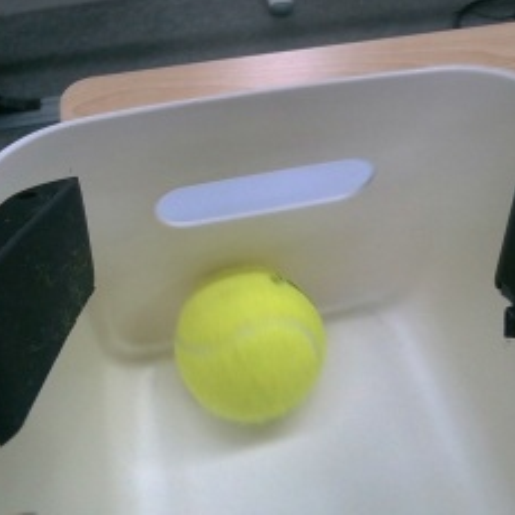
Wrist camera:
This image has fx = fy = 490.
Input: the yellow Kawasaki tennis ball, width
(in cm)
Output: About 6.4 centimetres.
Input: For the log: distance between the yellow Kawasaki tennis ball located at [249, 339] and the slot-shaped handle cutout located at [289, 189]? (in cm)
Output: About 11.7 centimetres.
